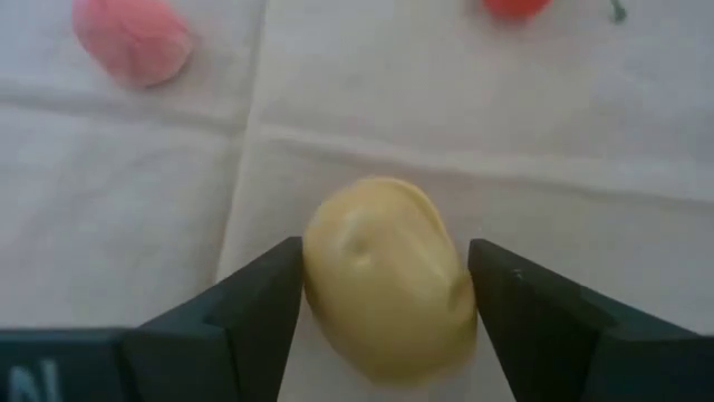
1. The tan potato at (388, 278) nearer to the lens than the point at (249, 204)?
Yes
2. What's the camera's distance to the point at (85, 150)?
4.9 inches
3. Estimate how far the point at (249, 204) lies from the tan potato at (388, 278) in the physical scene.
2.3 inches
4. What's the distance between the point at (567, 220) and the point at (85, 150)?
6.5 inches
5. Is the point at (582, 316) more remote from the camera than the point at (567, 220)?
No
